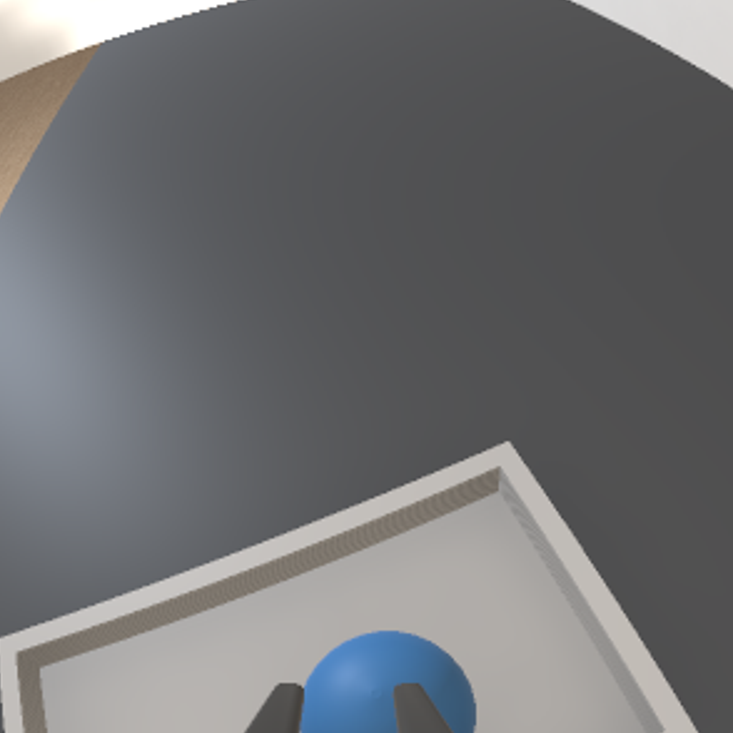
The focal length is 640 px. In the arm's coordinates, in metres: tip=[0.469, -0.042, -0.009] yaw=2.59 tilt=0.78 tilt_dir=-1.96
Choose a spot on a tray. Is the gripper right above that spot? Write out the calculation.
Tray: pixel (268, 612)
Spot straight below the gripper: (352, 699)
Offset right in the image ≈ -0.032 m
Offset up in the image ≈ 0.041 m
Image right, in the arm's axes = (cos(yaw), sin(yaw)) = (cos(2.59), sin(2.59)) = (-0.852, 0.524)
Image up, in the arm's axes = (-sin(yaw), cos(yaw)) = (-0.524, -0.852)
Move = offset right × image right + offset up × image up = -0.032 × (-0.852, 0.524) + 0.041 × (-0.524, -0.852) = (0.006, -0.052) m
Target = tip + move = (0.469, -0.042) + (0.006, -0.052) = (0.475, -0.094) m
Length of the move = √(0.006² + (-0.052)²) = 0.052 m
Lined up (within 0.02 m)? 0.052 ≥ 0.02, so no
